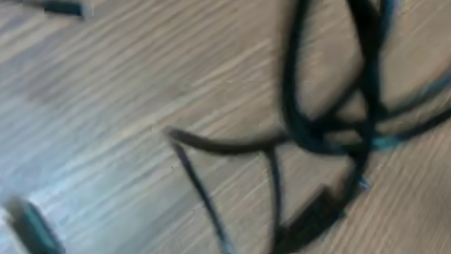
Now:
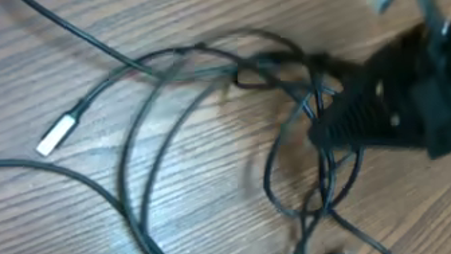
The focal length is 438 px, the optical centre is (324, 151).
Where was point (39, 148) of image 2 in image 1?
out of view
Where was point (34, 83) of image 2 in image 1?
out of view
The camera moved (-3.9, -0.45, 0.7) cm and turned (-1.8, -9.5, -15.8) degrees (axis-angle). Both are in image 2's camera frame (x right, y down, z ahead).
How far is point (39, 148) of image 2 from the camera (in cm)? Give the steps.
In image 1: out of view, so can't triangulate
Estimated depth ~ 27.7 cm
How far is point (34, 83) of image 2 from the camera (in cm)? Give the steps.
In image 1: out of view, so can't triangulate
Estimated depth ~ 28.3 cm
